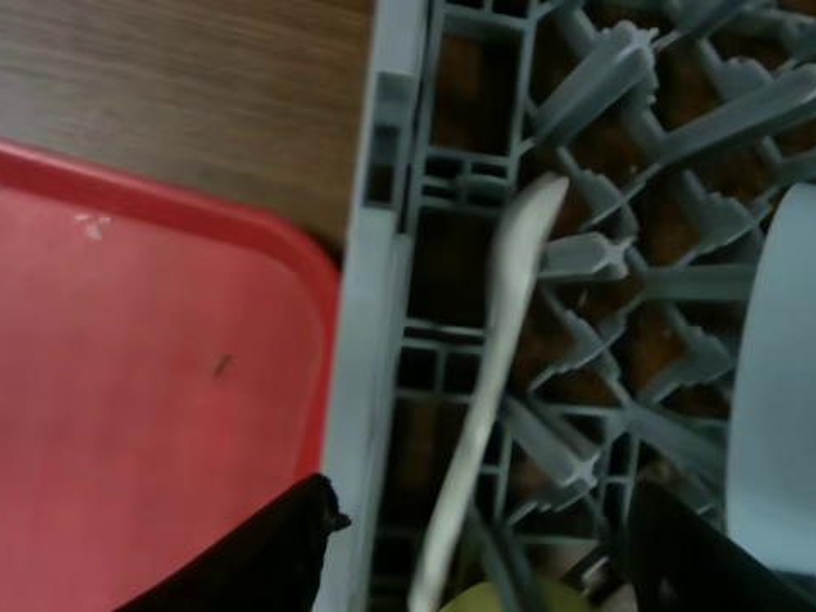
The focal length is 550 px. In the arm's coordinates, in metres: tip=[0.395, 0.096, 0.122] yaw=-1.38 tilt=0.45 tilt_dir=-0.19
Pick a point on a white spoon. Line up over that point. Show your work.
White spoon: pixel (529, 215)
Where the gripper would land: (425, 393)
Error right in the picture ~ 0.024 m
Error up in the picture ~ 0.059 m
Picture right, in the arm's axes = (cos(yaw), sin(yaw)) = (cos(-1.38), sin(-1.38)) = (0.190, -0.982)
Picture up, in the arm's axes = (-sin(yaw), cos(yaw)) = (0.982, 0.190)
Move = error right * picture right + error up * picture up = 0.024 * (0.190, -0.982) + 0.059 * (0.982, 0.190) = (0.062, -0.012) m
New position = tip + move = (0.395, 0.096) + (0.062, -0.012) = (0.457, 0.084) m
Distance to move = sqrt(0.062**2 + (-0.012)**2) = 0.063 m
Lined up already (within 0.02 m)? 0.063 >= 0.02, so no
